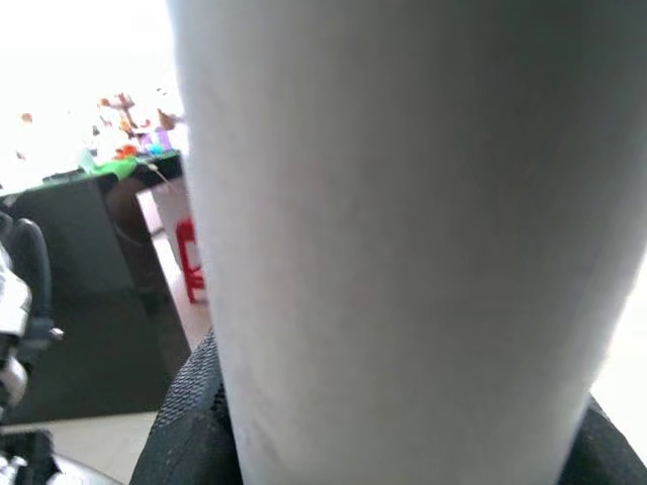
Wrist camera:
what depth is the spot at (533, 171) at
No need to be exact.
Seen from the camera, the spot at (533, 171) lies at a depth of 4 centimeters.
What depth would a depth sensor at the camera report for the spot at (579, 46)? No need to be exact.
The spot at (579, 46) sits 4 centimeters from the camera.
From this vantage point, how far off is the spot at (436, 329)? No need to be exact.
The distance between the camera and the spot at (436, 329) comes out to 5 centimeters.
Is the spot at (601, 185) more distant from the camera than 6 centimeters? Yes or no?
no
Please compute the straight-line distance between the spot at (579, 46) and the spot at (436, 329). No need to be exact.
The distance from the spot at (579, 46) to the spot at (436, 329) is 3 centimeters.
distance from the spot at (439, 341) to the spot at (533, 171)? No need to be exact.
The distance from the spot at (439, 341) to the spot at (533, 171) is 2 centimeters.
Any idea how far the spot at (316, 130) is from the spot at (601, 185)? No need to be exact.
The Euclidean distance from the spot at (316, 130) to the spot at (601, 185) measures 3 centimeters.
How far off is the spot at (439, 341) from whoever took this picture? No need to be exact.
As far as I can tell, the spot at (439, 341) is 5 centimeters from the camera.
